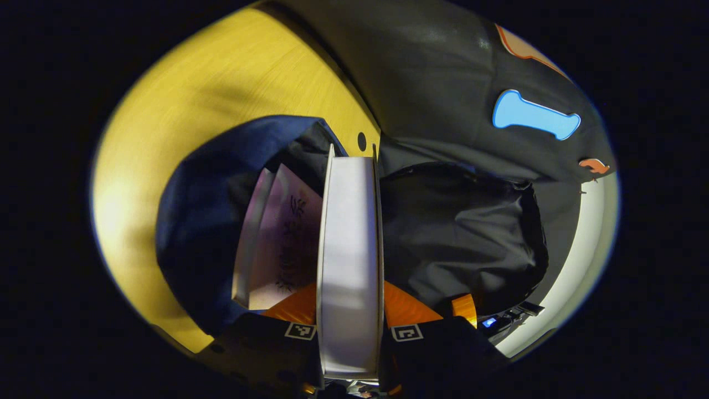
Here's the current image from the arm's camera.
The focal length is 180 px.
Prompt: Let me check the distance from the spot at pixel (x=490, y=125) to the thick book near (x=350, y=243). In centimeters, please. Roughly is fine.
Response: The distance is about 45 cm.

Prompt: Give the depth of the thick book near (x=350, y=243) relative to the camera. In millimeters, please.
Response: 106 mm.

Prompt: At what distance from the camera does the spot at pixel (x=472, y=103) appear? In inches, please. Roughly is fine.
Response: The spot at pixel (x=472, y=103) sits about 10 in away.

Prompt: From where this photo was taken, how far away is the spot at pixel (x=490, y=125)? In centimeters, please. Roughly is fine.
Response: Its depth is about 29 cm.

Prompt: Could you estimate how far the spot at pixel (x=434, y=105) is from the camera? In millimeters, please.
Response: 302 mm.

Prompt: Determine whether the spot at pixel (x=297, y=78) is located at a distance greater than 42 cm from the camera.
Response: no

